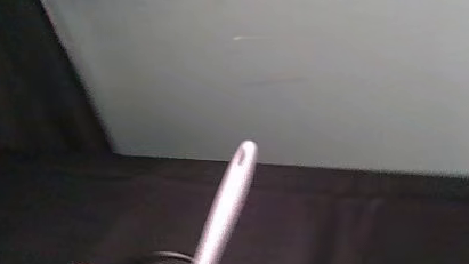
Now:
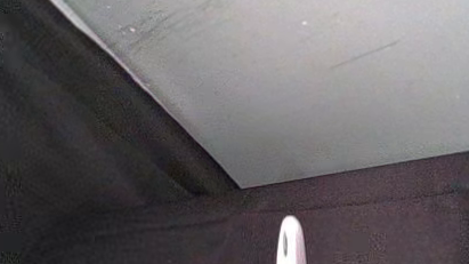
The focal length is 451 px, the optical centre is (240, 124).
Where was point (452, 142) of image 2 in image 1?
hidden
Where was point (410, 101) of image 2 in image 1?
[298, 132]
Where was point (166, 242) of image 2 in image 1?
[61, 185]
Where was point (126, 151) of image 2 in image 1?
[23, 98]
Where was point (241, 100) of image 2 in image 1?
[154, 86]
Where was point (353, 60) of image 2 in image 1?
[265, 83]
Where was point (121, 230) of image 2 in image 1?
[9, 166]
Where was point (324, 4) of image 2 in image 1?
[259, 29]
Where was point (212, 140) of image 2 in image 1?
[112, 115]
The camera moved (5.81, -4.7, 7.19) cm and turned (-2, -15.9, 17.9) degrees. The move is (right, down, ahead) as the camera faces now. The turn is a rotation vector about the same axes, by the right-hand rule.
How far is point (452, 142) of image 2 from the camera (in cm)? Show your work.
Same point in image 1: hidden, so can't triangulate
Depth ≈ 75.0 cm
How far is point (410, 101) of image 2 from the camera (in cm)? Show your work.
Same point in image 1: (298, 132)
Lens distortion: small
With the camera's turn undone = (298, 132) rotated by (2, 15.9, -17.9) degrees = (429, 76)
Shift in y = 76 - 101 = -25 px
Pixels from centre = 76 - 124 = -48 px
Depth = (focal length · move down - pixels from centre · move ahead) / shift = (451 · (-4.7) - (-48) · 7.19) / (-25) = (-2119.7 - (-345.12)) / (-25) = -1774.58 / (-25) = 71.0 cm
